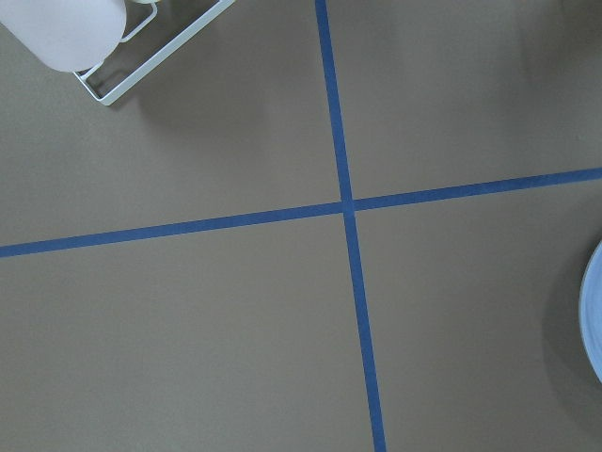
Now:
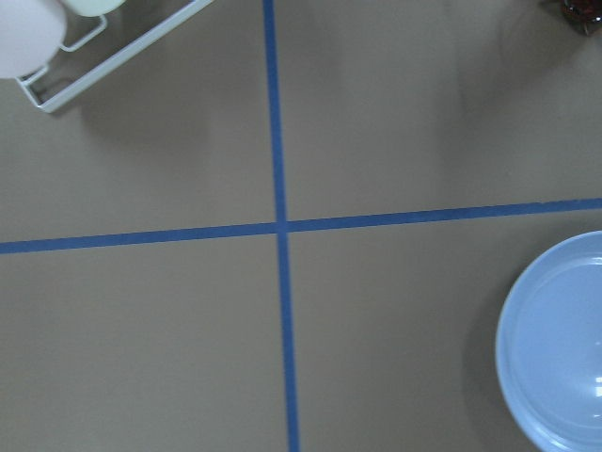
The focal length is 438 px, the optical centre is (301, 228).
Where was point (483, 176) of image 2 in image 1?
[554, 141]
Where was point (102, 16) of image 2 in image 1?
[154, 4]
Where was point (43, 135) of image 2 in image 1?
[104, 128]
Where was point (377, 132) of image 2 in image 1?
[440, 102]
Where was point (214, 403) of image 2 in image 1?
[291, 385]
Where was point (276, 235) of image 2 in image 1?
[342, 215]
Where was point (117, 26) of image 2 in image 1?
[166, 14]
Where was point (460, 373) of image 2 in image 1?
[540, 345]
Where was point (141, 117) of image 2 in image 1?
[199, 104]
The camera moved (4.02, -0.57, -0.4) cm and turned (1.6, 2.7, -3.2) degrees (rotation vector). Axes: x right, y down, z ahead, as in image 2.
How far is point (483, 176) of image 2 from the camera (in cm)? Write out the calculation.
In image 1: (554, 141)
Lens distortion: small
Without the rotation = (554, 141) rotated by (-1.6, -2.7, 3.2) degrees = (530, 169)
Parallax in x = 530 - 483 = 47 px
Pixels from centre = 530 - 301 = 229 px
Depth = (focal length × move right - pixels from centre × move ahead) / parallax = (438 × 4.02 - 229 × (-0.4)) / 47 = (1760.76 - (-91.6)) / 47 = 1852.36 / 47 = 39.4 cm
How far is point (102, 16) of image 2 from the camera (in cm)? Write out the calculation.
In image 1: (154, 4)
Lens distortion: small
Without the rotation = (154, 4) rotated by (-1.6, -2.7, 3.2) degrees = (145, 7)
Parallax in x = 145 - 102 = 43 px
Pixels from centre = 145 - 301 = -156 px
Depth = (focal length × move right - pixels from centre × move ahead) / parallax = (438 × 4.02 - (-156) × (-0.4)) / 43 = (1760.76 - 62.4) / 43 = 1698.36 / 43 = 39.5 cm
